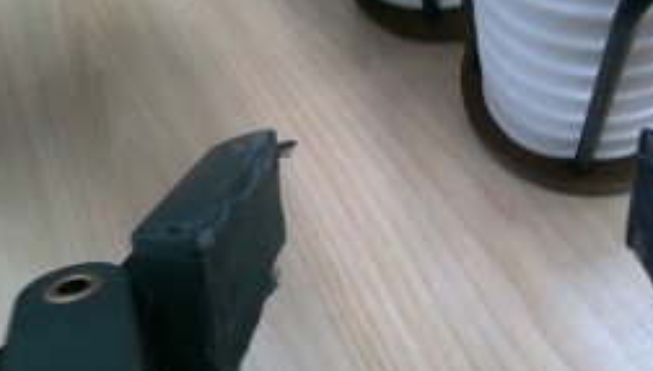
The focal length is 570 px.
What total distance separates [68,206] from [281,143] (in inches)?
4.52

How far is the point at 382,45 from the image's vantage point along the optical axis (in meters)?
0.277

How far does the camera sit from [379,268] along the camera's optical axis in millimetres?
231

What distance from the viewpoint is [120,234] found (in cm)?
28.1

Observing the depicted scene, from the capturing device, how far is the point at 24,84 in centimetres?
34.7

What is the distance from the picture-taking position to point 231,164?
0.088 meters

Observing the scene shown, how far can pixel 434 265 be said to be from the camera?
0.224m

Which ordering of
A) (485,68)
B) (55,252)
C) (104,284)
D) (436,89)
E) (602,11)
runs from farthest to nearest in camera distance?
1. (55,252)
2. (436,89)
3. (485,68)
4. (602,11)
5. (104,284)

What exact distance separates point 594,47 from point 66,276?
0.137 metres

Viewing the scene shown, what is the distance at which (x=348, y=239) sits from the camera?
0.790 ft

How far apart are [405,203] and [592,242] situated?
7.7 centimetres

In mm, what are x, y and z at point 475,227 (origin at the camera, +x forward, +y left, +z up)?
(224, -61, -17)

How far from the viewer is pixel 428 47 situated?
0.874ft

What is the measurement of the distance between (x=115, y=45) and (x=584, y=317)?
0.938ft

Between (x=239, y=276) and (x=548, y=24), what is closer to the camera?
(x=239, y=276)

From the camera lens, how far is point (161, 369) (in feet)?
0.248

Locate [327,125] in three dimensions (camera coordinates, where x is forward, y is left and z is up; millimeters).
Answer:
(267, -2, 28)

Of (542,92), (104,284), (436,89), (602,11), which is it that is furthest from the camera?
(436,89)

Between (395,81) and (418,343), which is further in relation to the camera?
(395,81)

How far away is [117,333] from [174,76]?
10.50 inches

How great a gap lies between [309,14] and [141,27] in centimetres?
10.4

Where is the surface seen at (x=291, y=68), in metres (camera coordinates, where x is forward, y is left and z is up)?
(0.289, 0.017, 0.060)

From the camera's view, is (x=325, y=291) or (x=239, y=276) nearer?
(x=239, y=276)
